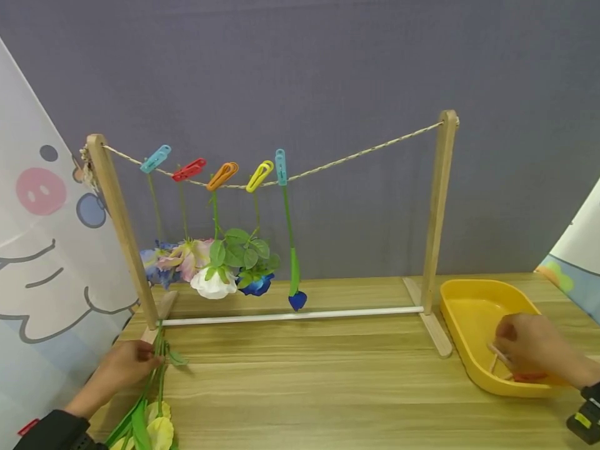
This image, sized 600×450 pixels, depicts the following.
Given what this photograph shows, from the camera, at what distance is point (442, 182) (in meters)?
0.412

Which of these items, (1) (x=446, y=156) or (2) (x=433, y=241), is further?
(2) (x=433, y=241)

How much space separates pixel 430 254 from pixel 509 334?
20.0cm

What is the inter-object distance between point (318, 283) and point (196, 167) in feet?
1.451

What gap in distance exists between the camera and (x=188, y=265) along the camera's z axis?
504 millimetres

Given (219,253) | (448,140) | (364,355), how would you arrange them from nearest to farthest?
1. (448,140)
2. (219,253)
3. (364,355)

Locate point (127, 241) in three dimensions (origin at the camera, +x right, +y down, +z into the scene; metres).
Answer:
(-0.288, 0.030, 0.472)

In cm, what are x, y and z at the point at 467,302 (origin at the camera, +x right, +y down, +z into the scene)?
(34.2, 17.5, 57.3)

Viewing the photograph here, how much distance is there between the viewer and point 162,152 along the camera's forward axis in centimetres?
38.3

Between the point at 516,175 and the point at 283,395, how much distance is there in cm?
62.3

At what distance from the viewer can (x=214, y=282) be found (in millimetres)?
479

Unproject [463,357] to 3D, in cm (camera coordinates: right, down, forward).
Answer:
(29.9, 26.9, 51.4)

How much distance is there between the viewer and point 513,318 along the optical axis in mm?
471

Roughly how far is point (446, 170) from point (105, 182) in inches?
19.28

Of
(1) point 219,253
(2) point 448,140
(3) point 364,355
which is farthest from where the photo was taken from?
(3) point 364,355

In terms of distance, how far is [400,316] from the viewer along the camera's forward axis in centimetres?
60.3

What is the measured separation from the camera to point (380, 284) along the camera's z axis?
69.8 centimetres

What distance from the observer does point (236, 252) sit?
0.496 meters

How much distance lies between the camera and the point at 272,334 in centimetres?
59.0

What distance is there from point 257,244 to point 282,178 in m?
0.134

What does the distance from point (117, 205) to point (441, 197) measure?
49.7 cm

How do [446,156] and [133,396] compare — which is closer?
[446,156]

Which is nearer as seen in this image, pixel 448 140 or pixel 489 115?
pixel 448 140
